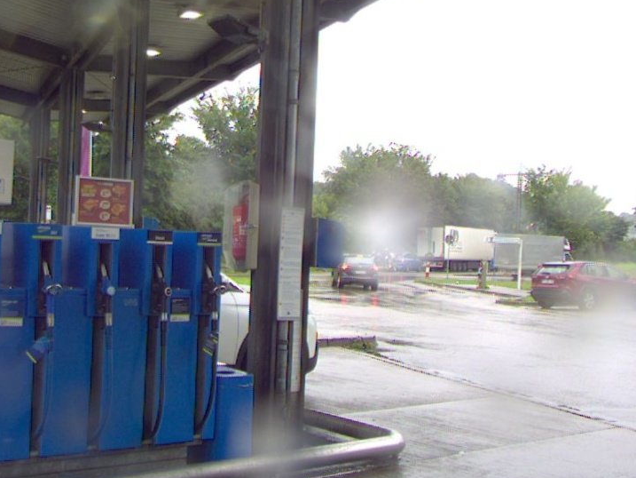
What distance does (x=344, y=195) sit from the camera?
7745 centimetres

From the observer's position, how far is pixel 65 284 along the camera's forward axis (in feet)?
16.3

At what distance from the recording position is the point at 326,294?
6.55 m

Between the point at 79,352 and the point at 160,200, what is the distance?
50.3 meters

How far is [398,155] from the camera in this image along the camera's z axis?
81014 mm

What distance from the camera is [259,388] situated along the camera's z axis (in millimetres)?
6449

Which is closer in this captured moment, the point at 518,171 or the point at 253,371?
the point at 253,371

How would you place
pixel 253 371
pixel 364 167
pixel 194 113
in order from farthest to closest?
pixel 364 167 > pixel 194 113 > pixel 253 371

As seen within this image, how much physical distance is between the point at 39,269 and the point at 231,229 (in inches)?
71.8

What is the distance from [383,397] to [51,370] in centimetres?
447

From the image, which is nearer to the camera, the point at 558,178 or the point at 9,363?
the point at 9,363

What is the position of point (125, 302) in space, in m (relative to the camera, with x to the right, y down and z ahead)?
(-1.19, 0.38, 5.31)

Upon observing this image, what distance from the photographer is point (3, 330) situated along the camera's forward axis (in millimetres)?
4736

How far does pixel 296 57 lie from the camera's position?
21.5 feet

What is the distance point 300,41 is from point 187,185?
53751 mm

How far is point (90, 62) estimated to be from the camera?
17.6 metres

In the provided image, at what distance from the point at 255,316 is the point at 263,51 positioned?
6.15 feet

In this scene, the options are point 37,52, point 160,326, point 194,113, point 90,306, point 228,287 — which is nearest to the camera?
point 90,306

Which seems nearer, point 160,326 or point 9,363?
point 9,363

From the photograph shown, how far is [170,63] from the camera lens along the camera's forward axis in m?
19.0

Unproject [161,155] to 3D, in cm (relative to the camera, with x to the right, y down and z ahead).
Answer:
(-940, -482, 5202)

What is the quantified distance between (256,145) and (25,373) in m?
2.45

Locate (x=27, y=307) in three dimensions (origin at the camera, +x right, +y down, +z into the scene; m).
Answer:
(-1.66, 0.38, 4.80)
